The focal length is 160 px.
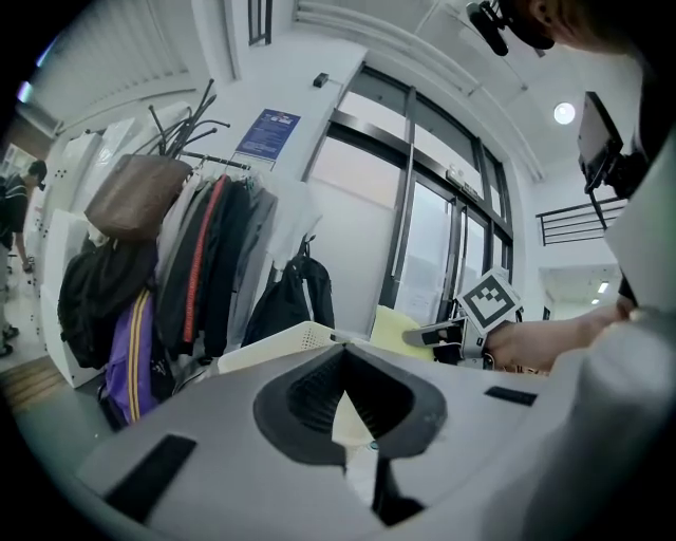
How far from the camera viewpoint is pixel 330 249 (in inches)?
50.28

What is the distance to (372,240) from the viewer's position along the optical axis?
1373 millimetres

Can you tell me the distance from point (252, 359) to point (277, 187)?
0.756 meters

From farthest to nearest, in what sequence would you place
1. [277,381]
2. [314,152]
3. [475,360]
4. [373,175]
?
1. [373,175]
2. [314,152]
3. [475,360]
4. [277,381]

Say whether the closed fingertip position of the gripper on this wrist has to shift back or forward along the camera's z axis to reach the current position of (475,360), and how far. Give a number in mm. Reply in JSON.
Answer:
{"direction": "forward", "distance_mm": 46}

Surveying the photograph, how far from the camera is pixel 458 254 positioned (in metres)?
1.600

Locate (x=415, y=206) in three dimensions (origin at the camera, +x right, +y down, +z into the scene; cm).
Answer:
(76.8, -62.8, 149.4)

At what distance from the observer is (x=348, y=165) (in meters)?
1.365

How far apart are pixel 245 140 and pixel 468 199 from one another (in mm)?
2485

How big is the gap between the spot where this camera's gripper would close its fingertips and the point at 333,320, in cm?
61.9

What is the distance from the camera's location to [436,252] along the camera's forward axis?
154.7 cm

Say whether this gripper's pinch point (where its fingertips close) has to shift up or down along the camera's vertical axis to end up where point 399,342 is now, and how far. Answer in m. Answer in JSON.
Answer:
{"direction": "down", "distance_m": 0.076}

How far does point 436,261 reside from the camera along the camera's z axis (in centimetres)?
154.2

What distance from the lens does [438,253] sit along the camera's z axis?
5.108 ft

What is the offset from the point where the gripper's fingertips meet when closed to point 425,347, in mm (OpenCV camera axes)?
(129, 76, 116)

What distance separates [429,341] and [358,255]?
1.137m

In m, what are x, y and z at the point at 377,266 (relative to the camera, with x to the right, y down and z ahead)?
(0.321, -0.007, 1.371)

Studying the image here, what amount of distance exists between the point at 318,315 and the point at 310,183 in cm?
111.8

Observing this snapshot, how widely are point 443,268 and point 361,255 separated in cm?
96.9

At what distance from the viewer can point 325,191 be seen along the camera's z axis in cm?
129.3

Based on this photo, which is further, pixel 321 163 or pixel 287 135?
pixel 321 163

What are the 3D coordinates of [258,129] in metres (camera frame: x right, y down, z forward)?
(-0.559, -0.937, 0.805)

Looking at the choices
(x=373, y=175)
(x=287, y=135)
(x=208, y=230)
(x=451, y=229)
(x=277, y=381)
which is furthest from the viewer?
(x=451, y=229)

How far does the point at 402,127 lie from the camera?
1545 mm

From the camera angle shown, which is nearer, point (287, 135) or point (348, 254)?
point (287, 135)

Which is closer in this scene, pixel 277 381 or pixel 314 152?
pixel 277 381

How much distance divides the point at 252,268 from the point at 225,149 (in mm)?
892
